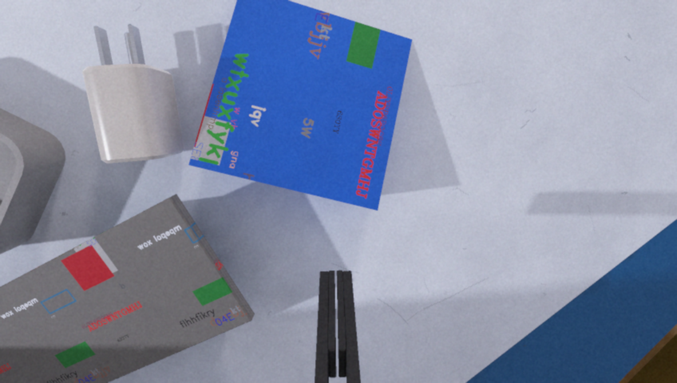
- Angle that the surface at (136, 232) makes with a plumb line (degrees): 81°
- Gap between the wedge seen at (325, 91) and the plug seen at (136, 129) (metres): 0.01 m
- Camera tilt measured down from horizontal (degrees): 77°
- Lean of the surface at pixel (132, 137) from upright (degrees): 90°
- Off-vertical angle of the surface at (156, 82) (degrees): 2°
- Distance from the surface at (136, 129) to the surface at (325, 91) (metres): 0.08 m
